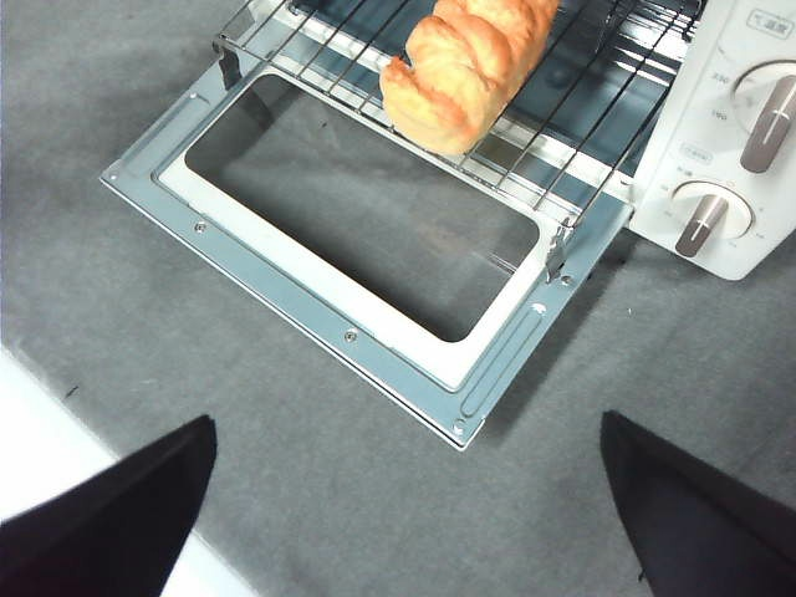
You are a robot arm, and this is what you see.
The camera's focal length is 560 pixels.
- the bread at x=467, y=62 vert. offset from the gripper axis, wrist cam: up: 79 mm
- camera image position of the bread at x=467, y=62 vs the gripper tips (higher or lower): higher
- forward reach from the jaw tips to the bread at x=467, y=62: 180 mm
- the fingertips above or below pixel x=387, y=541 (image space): above
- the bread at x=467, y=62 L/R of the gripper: right
